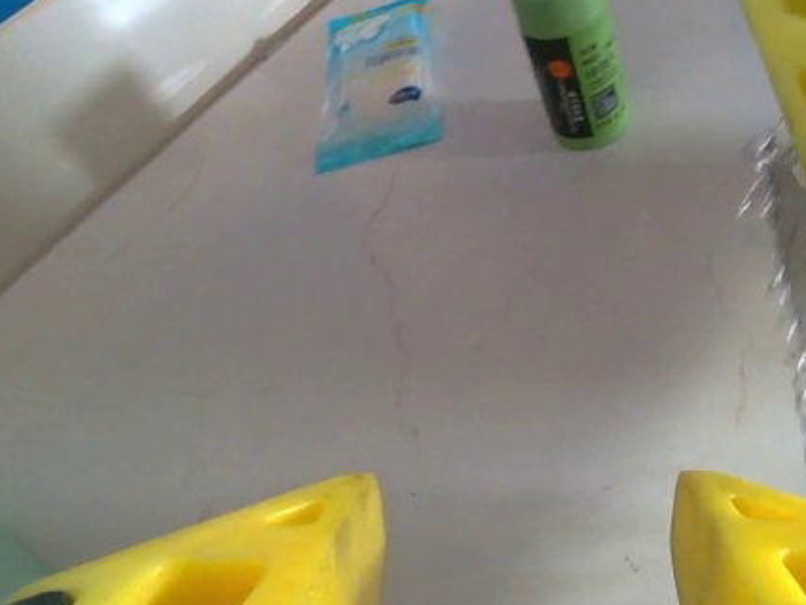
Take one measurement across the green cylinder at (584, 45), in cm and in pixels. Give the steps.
True size ≈ 4.9 cm
Opposite edges: (531, 63), (616, 36)
Size in the image = √((616 - 531)² + (63 - 36)²) = 89 px
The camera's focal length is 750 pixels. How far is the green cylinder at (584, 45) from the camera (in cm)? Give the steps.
Depth = focal length × true size / size in the image = 750 × 4.9 / 89 = 41.3 cm
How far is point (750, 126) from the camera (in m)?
0.432
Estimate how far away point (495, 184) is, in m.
0.458
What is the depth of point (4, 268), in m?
0.555
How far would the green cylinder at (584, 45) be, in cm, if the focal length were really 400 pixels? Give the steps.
Depth = focal length × true size / size in the image = 400 × 4.9 / 89 = 22.0 cm
